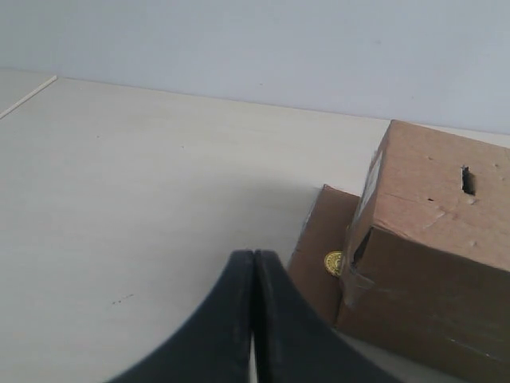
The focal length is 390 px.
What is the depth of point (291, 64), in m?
0.65
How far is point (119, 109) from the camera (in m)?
0.61
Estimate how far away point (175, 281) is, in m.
0.35
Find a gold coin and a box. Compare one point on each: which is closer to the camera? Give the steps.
Gold coin: at (333, 258), depth ≈ 38.1 cm
Box: at (425, 266), depth ≈ 26.3 cm
Comparison: 26.3 < 38.1
Closer to the camera: box
